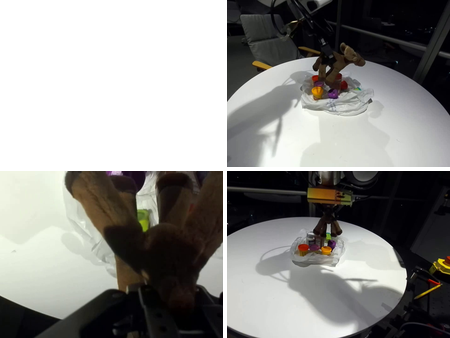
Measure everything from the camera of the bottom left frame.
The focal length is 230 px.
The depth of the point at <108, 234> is 132 mm.
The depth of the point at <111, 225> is 130 mm.
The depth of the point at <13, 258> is 482 mm.
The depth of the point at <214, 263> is 461 mm.
